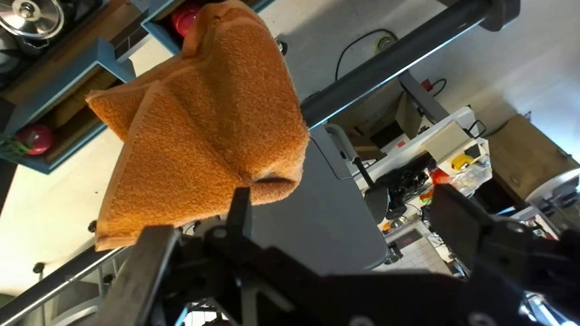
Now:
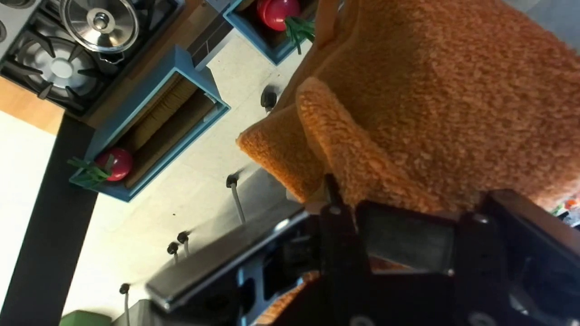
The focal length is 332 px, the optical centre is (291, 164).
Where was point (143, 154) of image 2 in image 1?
[65, 132]
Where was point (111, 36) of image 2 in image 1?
[36, 24]
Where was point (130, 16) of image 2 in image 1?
[56, 10]
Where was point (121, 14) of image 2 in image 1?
[46, 4]
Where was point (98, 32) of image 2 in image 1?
[23, 19]
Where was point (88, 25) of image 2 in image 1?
[12, 11]
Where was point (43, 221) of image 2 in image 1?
out of view
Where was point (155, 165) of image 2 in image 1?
[76, 143]
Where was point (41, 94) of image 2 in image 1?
out of view
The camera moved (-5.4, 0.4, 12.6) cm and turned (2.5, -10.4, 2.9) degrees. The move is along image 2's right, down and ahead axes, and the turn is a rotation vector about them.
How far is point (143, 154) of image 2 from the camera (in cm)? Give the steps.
In image 1: (65, 132)
Lens distortion: small
Without the rotation = (65, 132) rotated by (-2.5, 10.4, -2.9) degrees = (144, 158)
Shift in y = 158 - 154 = 4 px, too small to triangulate
Estimated depth ≈ 56.1 cm
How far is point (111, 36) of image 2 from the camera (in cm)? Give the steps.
In image 1: (36, 24)
Lens distortion: small
Without the rotation = (36, 24) rotated by (-2.5, 10.4, -2.9) degrees = (119, 65)
Shift in y = 65 - 36 = 29 px
Pixels from centre = 65 - 164 = -99 px
Depth = (focal length * move down - pixels from centre * move ahead) / shift = (332 * 0.4 - (-99) * 12.6) / 29 = (132.8 - (-1247.4)) / 29 = 1380.2 / 29 = 47.6 cm
